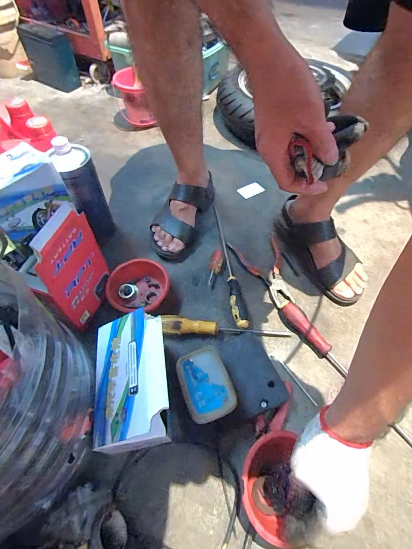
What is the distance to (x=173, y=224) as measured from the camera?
2.105 feet

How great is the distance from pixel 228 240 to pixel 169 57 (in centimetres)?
37.4

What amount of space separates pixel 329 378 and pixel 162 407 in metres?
0.318

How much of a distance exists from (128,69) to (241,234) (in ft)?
2.318

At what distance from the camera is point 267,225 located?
691 millimetres

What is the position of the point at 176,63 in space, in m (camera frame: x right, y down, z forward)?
(-0.041, -0.296, 0.389)

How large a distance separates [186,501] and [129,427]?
16.8 centimetres

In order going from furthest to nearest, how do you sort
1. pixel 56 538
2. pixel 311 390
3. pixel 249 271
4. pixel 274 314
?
pixel 249 271 → pixel 274 314 → pixel 311 390 → pixel 56 538

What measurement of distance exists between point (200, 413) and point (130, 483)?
13.7 centimetres

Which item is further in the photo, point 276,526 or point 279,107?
point 276,526

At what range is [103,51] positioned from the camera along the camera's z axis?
3.404ft

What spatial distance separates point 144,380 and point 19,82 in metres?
1.488

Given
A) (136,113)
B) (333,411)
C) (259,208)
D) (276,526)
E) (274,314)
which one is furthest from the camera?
(136,113)

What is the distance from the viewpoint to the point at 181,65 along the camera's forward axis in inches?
15.57

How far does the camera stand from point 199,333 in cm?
51.8

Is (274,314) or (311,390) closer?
(311,390)

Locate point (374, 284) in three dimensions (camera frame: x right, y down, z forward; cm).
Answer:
(36.2, 2.2, 60.6)

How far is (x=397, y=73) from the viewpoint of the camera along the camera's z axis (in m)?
0.343

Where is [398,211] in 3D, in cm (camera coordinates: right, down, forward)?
(51.4, -16.9, 74.8)

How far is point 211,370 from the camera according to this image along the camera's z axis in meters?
0.430

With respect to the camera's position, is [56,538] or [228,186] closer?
[56,538]

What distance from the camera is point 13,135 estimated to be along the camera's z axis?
646 millimetres

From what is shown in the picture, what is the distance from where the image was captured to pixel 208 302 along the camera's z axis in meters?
0.570
